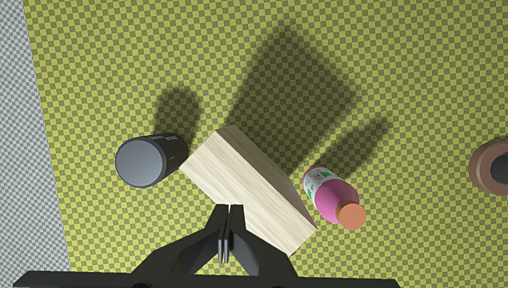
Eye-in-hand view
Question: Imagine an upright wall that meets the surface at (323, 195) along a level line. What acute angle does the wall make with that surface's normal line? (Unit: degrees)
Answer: 68

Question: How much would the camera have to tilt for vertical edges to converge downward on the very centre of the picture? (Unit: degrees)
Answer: 5

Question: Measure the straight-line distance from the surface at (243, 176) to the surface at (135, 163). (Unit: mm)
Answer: 170

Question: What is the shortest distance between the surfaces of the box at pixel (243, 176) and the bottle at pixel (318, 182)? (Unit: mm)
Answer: 22

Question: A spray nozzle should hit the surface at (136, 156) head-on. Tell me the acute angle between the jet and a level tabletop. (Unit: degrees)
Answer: 90

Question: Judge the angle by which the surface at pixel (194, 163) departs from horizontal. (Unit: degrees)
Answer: 0

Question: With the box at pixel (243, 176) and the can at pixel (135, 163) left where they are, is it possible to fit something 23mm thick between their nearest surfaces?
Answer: yes

